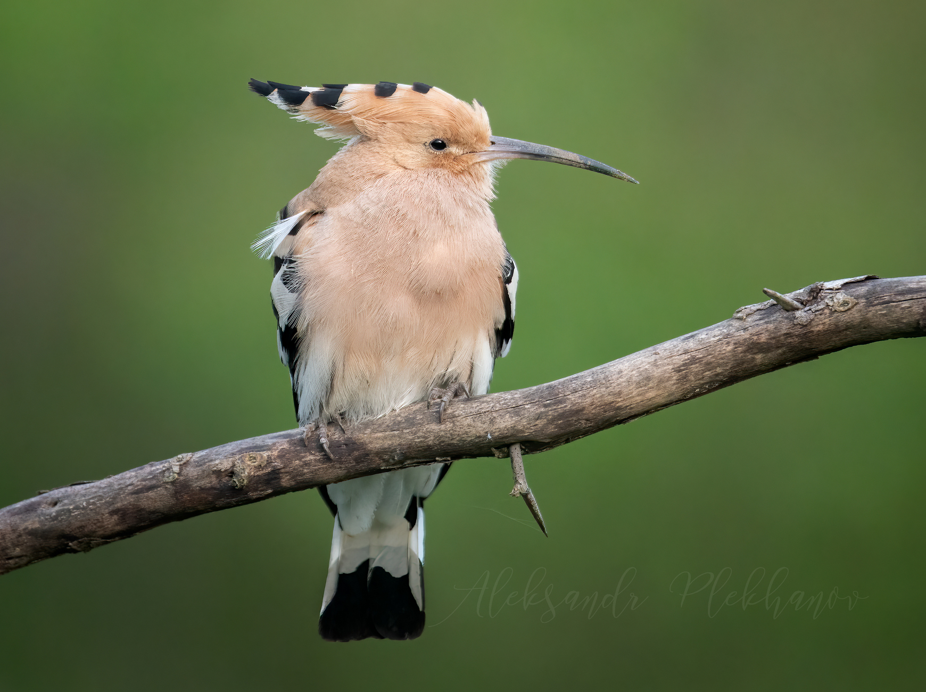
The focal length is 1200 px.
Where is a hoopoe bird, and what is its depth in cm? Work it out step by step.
Location: (393, 306)
Opposite edges: (365, 635), (406, 84)
Span in pixels = √((406 − 365)² + (635 − 84)²) = 553 px
True span ≈ 18.8 cm
Depth = focal length × true span / span in pixels = 1200 × 18.8 / 553 = 40.8 cm
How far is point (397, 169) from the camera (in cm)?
41.0
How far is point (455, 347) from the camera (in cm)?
40.1
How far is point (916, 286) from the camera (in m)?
0.340
